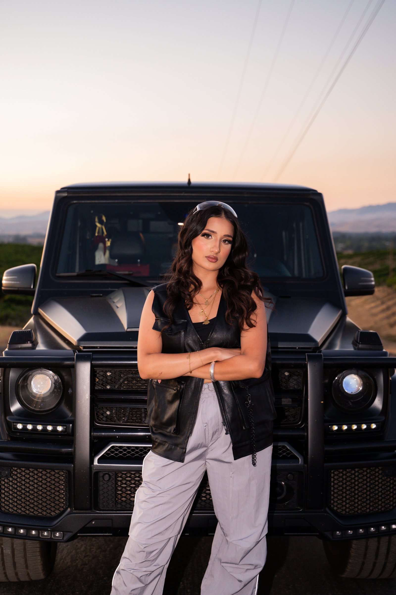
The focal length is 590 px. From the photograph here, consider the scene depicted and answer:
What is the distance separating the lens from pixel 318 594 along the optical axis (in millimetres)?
3070

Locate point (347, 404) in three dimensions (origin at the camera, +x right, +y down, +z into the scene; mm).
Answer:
(713, 511, 2834)

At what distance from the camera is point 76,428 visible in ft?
8.66

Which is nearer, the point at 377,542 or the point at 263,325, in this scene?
the point at 263,325

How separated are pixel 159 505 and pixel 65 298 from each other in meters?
1.67

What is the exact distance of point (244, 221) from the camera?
3973mm

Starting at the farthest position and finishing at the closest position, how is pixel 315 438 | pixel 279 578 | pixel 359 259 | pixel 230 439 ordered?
pixel 359 259, pixel 279 578, pixel 315 438, pixel 230 439

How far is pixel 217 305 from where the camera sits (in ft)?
7.82

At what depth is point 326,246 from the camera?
3963mm

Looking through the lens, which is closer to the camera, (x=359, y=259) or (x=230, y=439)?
(x=230, y=439)

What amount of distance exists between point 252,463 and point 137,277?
1.71 meters

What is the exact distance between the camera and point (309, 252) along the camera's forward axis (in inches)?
157

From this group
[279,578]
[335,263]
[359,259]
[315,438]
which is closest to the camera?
[315,438]

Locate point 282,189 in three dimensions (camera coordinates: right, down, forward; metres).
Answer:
(0.58, -0.74, 4.04)

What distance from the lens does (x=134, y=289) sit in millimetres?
3541

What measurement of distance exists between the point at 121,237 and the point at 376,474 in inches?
84.5

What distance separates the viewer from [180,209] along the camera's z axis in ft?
12.9

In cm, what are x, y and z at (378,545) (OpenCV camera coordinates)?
(93, 128, 307)

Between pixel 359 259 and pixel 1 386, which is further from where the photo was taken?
pixel 359 259

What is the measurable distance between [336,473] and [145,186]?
222cm

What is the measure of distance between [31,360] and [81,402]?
296 millimetres

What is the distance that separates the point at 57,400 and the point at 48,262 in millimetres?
1310

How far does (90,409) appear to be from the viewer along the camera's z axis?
2.65m
